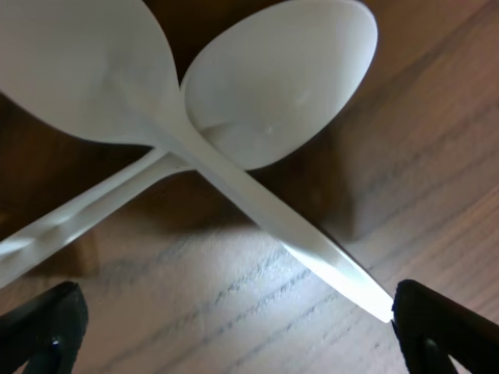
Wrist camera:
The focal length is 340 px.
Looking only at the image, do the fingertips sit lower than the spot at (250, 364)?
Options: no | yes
no
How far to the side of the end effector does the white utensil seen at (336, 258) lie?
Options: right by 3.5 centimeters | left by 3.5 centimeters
right by 3.5 centimeters
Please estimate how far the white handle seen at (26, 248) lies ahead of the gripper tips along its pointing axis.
1.3 centimeters.
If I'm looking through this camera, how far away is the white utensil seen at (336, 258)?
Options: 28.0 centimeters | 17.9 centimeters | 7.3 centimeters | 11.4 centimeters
11.4 centimeters
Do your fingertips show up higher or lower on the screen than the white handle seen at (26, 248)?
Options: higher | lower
lower
